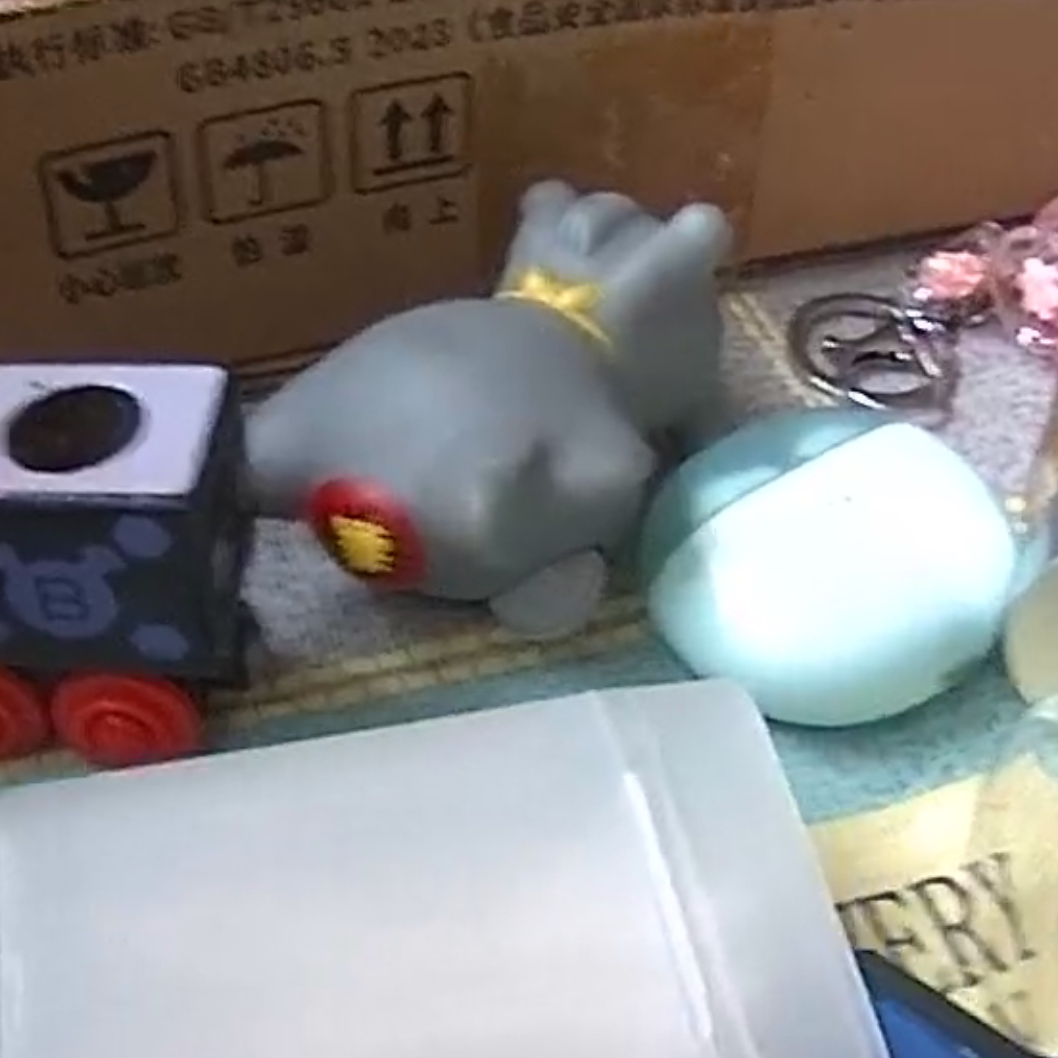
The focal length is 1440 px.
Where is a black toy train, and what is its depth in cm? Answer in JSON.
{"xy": [48, 552], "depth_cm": 16.6}
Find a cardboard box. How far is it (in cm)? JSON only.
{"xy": [868, 22], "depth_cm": 22.6}
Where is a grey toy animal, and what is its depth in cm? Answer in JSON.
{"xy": [475, 448], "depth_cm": 17.6}
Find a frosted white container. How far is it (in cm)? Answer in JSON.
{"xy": [484, 1028], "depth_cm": 11.8}
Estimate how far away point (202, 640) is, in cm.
17.4
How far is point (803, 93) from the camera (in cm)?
23.4
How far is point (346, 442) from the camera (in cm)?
18.7
